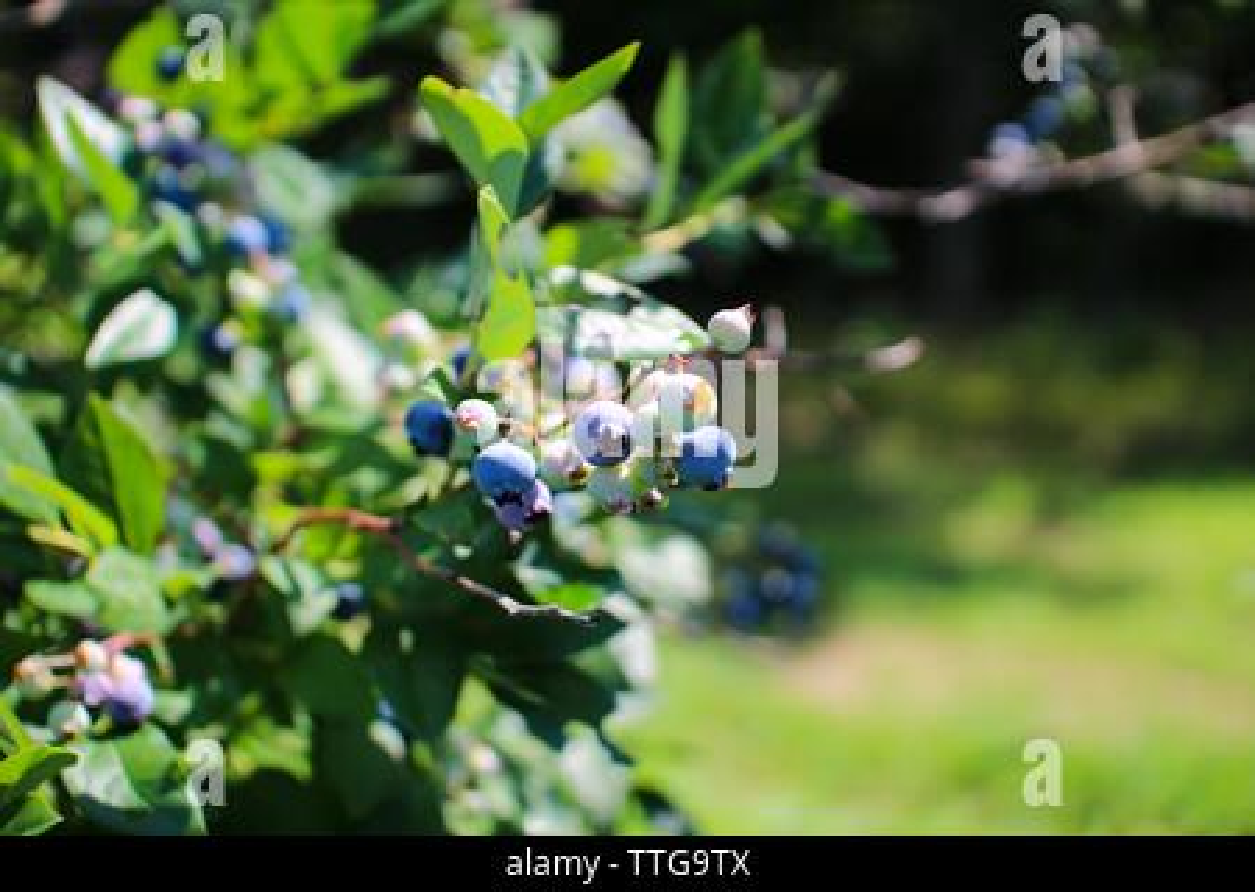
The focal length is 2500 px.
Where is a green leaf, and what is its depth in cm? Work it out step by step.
Position in the image: (670, 140)
Endpoints: (659, 224), (679, 57)
Size in pixels = sqrt((679 - 659)^2 + (224 - 57)^2) = 168 px
Real size: about 3.8 cm
Distance from the camera = focal length * real size / size in pixels = 2500 * 3.8 / 168 = 56.5 cm
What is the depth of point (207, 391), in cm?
62.8
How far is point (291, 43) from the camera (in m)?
0.601
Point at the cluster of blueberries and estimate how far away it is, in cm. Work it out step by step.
Position in the image: (589, 444)
Endpoints: (416, 452), (729, 433)
Size in pixels = sqrt((729 - 416)^2 + (452 - 433)^2) = 314 px
Real size: about 5.4 cm
Distance from the camera = focal length * real size / size in pixels = 2500 * 5.4 / 314 = 43.0 cm
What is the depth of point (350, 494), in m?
0.552
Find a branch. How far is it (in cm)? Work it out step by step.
Position in the image: (425, 564)
Endpoints: (302, 514), (595, 623)
Size in pixels = sqrt((595 - 302)^2 + (623 - 514)^2) = 313 px
Real size: about 6.3 cm
Distance from the camera = focal length * real size / size in pixels = 2500 * 6.3 / 313 = 50.3 cm
